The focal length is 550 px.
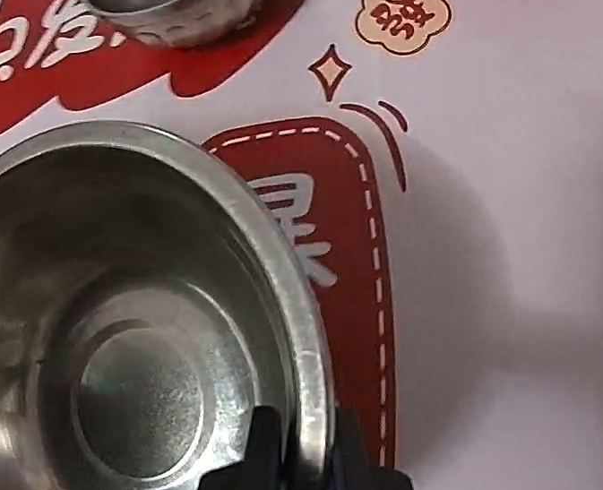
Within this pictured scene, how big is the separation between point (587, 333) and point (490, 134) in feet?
0.313

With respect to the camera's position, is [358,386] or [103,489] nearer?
[103,489]

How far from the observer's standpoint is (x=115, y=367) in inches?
6.80

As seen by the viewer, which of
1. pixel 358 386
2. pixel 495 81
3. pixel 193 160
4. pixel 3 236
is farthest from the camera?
pixel 495 81

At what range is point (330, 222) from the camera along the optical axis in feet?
0.767

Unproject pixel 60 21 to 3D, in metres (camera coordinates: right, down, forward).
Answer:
(-0.172, -0.163, 0.344)

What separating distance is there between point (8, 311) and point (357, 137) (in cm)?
16.4

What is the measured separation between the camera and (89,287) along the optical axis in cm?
17.6

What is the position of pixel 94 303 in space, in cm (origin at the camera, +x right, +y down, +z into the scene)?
(-7.0, 1.9, 17.6)

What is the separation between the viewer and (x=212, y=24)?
259 mm

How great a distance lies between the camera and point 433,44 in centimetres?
25.4

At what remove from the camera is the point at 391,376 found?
0.670 feet

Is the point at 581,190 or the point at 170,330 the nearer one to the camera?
the point at 170,330

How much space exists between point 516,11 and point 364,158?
4.63 inches

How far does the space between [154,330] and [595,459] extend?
0.166 meters

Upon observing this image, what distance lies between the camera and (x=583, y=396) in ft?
0.597

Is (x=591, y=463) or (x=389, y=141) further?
(x=389, y=141)

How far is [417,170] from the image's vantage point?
0.762 feet

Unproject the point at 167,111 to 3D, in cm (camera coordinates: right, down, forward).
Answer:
(-7.1, -7.2, 28.1)

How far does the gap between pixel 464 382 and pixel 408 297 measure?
0.041 meters

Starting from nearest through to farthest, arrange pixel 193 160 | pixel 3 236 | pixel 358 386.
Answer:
pixel 193 160 < pixel 3 236 < pixel 358 386

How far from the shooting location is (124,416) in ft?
0.550

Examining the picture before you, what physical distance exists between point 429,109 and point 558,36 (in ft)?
0.269
